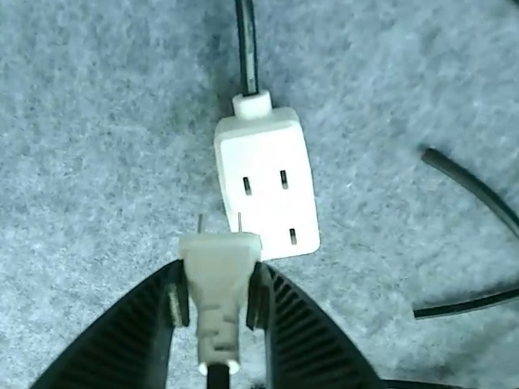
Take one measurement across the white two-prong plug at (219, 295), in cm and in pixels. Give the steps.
Real size ≈ 3.6 cm
Endpoints: (219, 234), (219, 363)
Apparent size = 363 − 234 = 129 px
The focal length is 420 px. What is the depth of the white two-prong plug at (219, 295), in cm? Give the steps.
Depth = focal length × real size ÷ apparent size = 420 × 3.6 ÷ 129 = 11.7 cm
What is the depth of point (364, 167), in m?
0.149
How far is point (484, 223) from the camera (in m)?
0.152
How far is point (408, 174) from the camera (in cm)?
14.8
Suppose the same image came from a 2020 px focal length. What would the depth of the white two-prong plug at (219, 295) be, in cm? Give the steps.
Depth = focal length × real size ÷ apparent size = 2020 × 3.6 ÷ 129 = 56.4 cm
